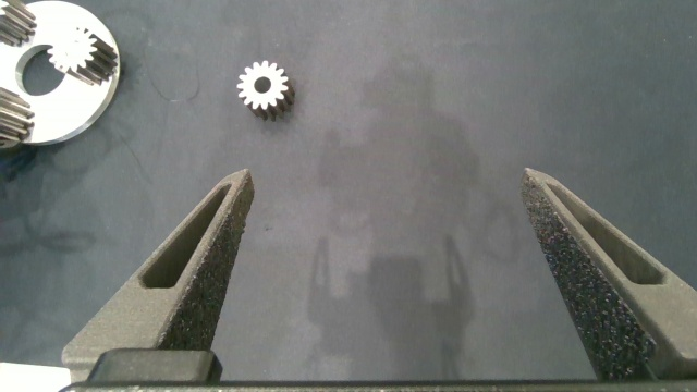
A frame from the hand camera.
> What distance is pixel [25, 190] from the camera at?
31.4 cm
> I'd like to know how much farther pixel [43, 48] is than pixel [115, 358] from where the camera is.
26.8 cm
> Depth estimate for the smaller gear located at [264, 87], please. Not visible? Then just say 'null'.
29.8 cm
